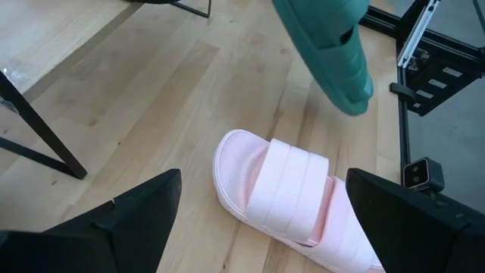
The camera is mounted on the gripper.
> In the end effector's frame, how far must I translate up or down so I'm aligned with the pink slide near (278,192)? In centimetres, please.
You'd move 8.4 cm down.
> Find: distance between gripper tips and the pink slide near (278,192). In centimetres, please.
The pink slide near (278,192) is 15.1 cm away.
